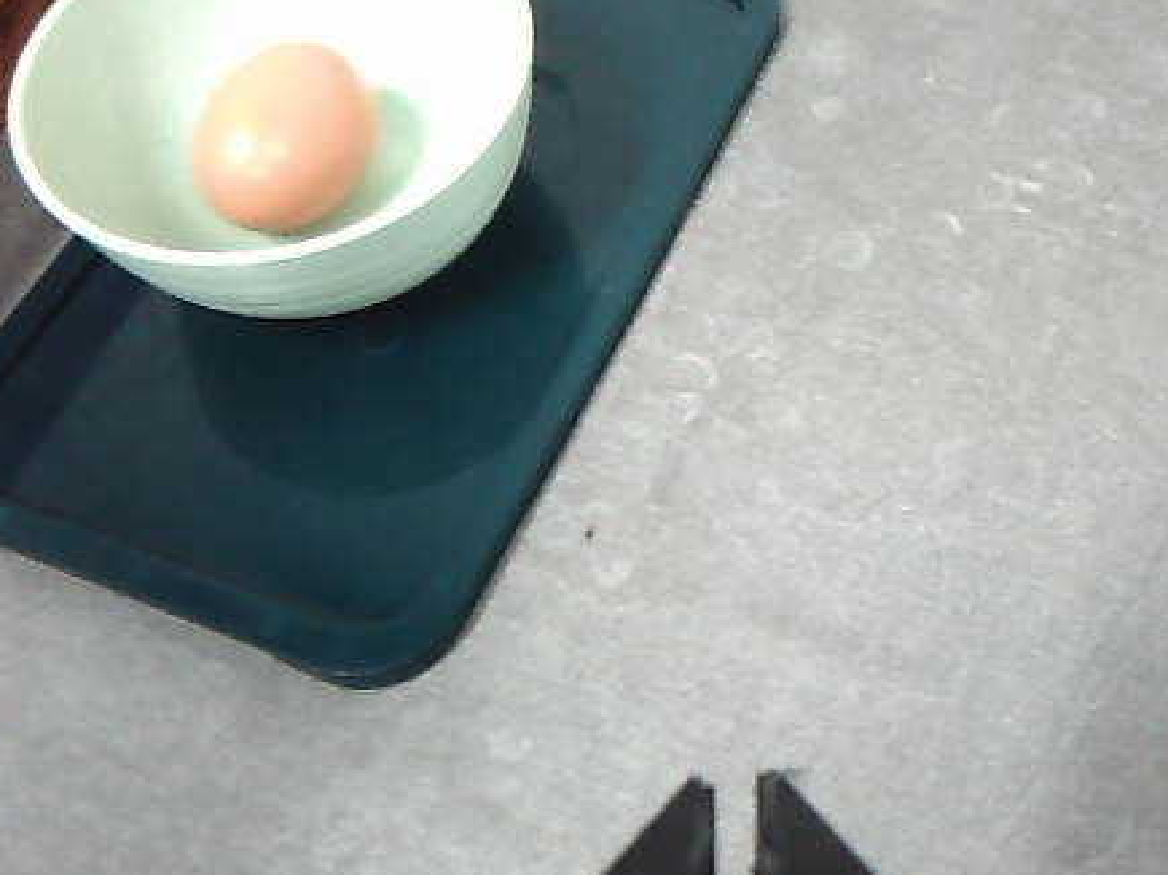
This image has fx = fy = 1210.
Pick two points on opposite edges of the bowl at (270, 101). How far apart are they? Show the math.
Physical size ≈ 12.1 cm
Edges: (9, 101), (527, 101)
Size in the image = 527 - 9 = 518 px
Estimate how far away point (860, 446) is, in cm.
33.0
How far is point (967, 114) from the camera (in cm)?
38.1
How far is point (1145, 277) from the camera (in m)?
0.351
